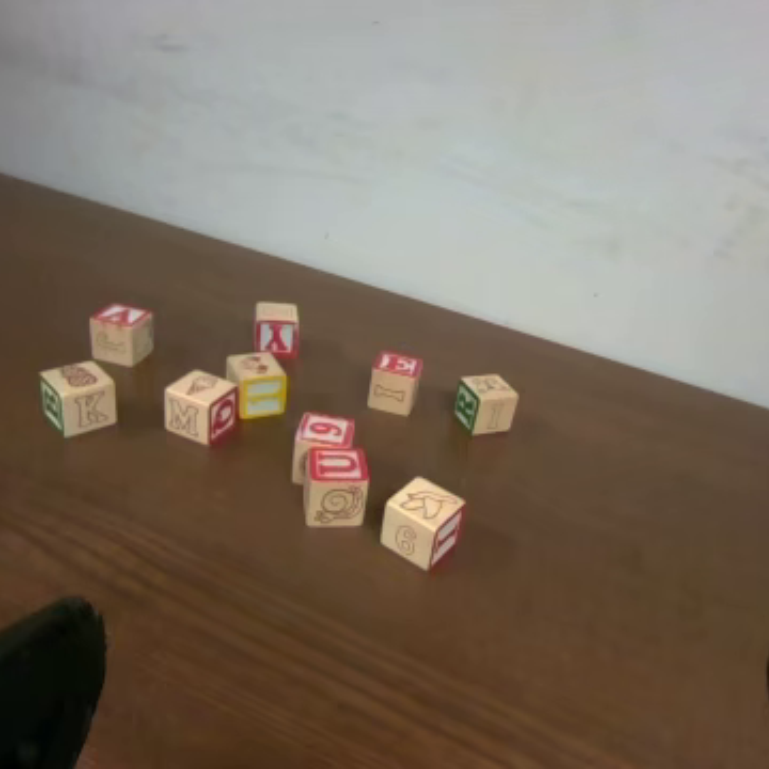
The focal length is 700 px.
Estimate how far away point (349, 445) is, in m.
0.39
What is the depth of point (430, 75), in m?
0.59
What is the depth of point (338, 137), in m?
0.64
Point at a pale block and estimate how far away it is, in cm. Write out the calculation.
Pixel: (77, 385)
Endpoints: (44, 405), (113, 392)
Apparent span = √((113 − 44)² + (405 − 392)²) = 70 px
Real span ≈ 3.8 cm
Depth = focal length × real span ÷ apparent span = 700 × 3.8 ÷ 70 = 38.0 cm
